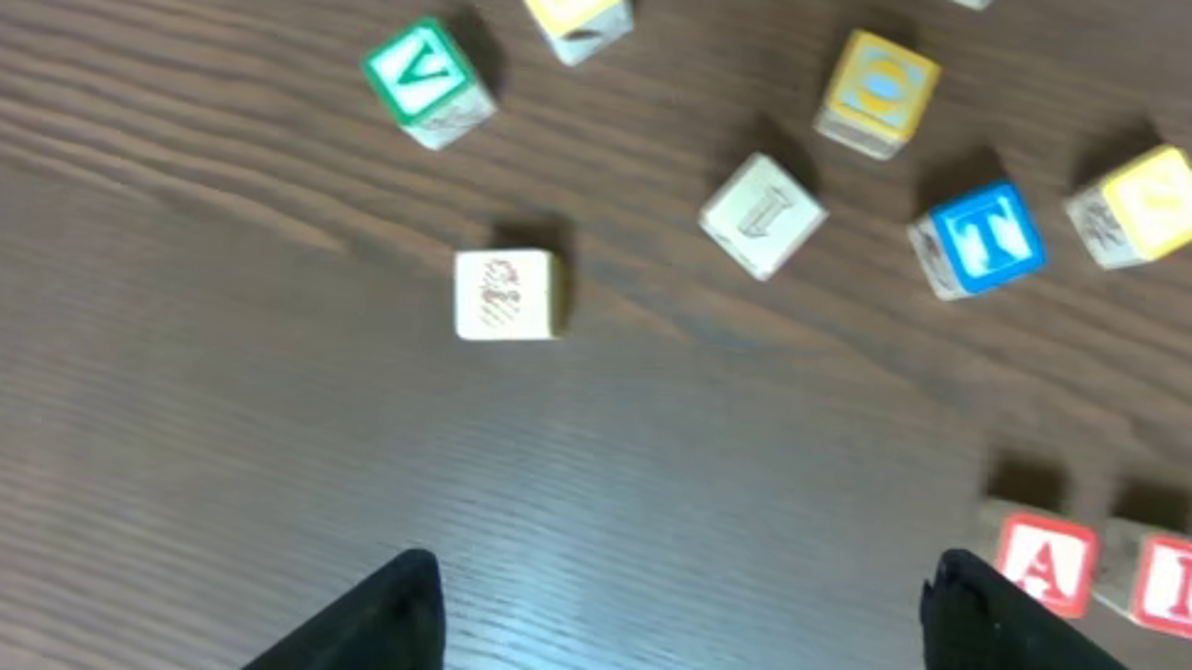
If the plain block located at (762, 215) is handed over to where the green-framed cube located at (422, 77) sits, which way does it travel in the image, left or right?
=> Left
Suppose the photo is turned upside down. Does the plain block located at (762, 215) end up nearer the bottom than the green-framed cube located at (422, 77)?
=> No
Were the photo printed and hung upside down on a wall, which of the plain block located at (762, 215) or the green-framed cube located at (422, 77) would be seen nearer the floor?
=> The green-framed cube
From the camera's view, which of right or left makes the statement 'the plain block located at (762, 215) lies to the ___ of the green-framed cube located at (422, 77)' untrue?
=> Left
